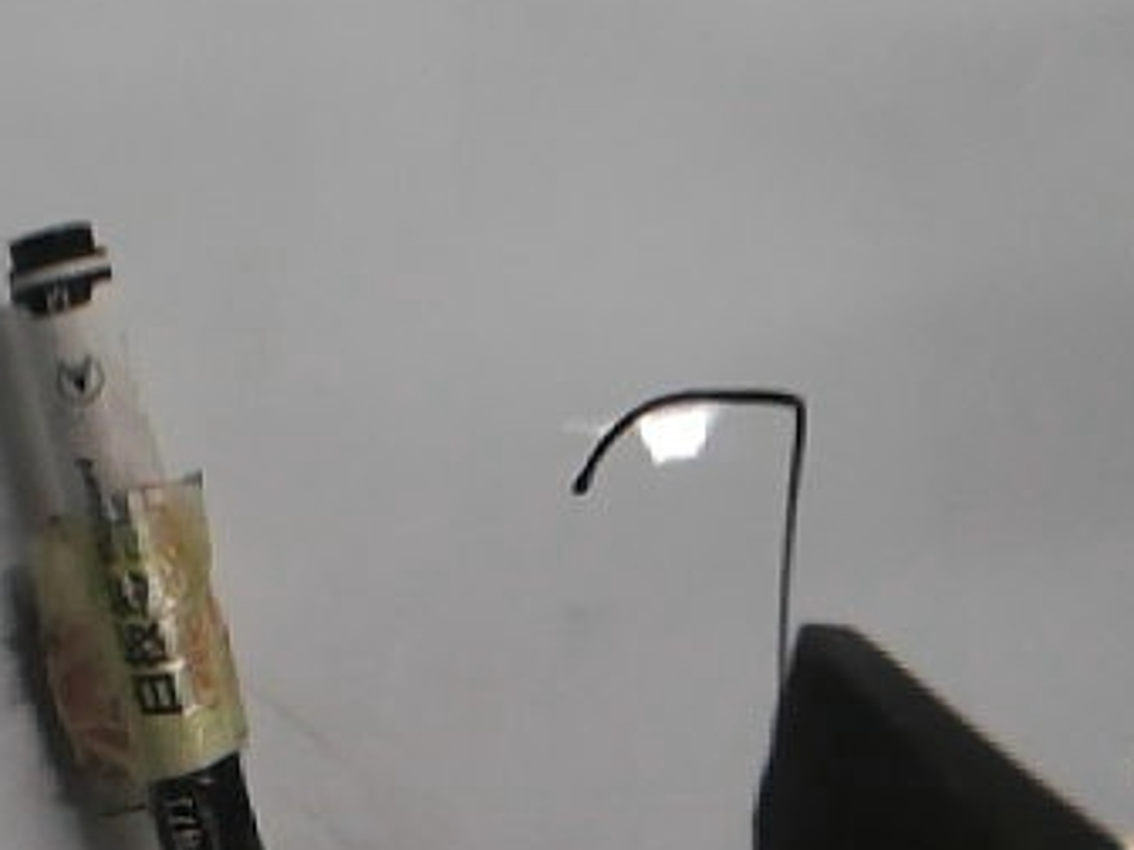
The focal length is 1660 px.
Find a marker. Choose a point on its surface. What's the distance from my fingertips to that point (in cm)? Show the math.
Where the fingertips would meet: at (337, 732), depth ≈ 11.6 cm
Marker: at (143, 666), depth ≈ 23.8 cm
Ahead = object depth − fingertip depth = 23.8 − 11.6 = 12.2 cm
Right of the fingertips ≈ -2.8 cm
Down from the fingertips ≈ 2.5 cm
Straight-line distance = √(ahead² + right² + down²) = √(12.2² + (-2.8)² + 2.5²) = 12.8 cm
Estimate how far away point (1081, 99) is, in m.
0.408
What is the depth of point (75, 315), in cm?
24.3
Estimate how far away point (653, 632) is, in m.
0.316
